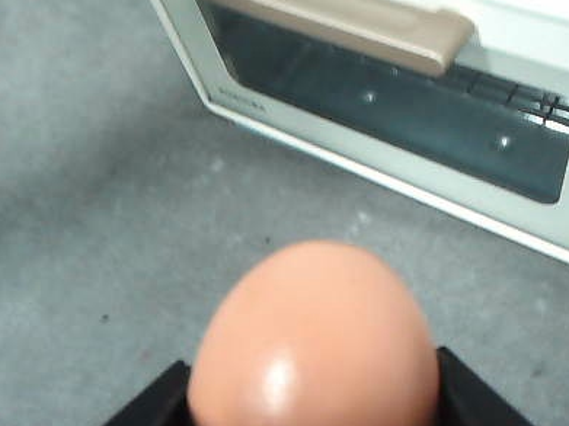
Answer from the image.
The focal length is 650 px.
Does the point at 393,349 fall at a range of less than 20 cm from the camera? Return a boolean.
true
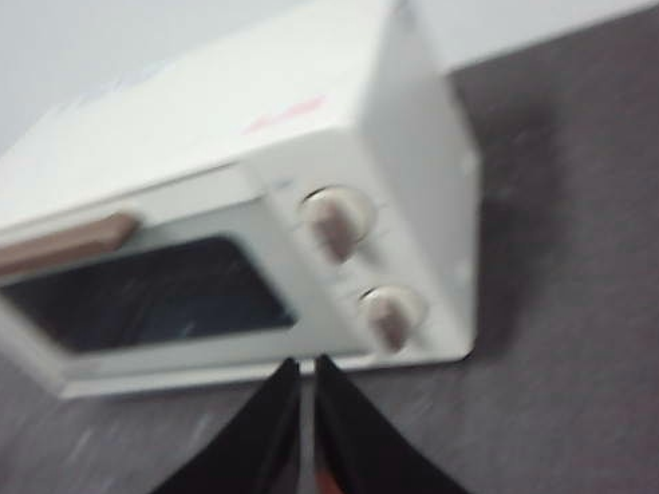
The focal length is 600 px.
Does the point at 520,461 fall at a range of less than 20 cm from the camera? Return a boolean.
false
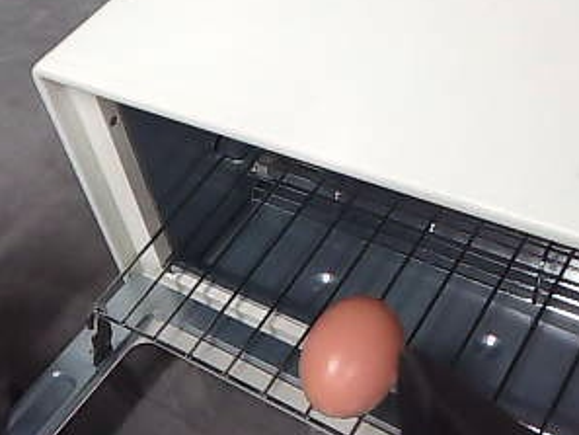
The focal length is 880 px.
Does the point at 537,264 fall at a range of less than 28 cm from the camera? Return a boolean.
false
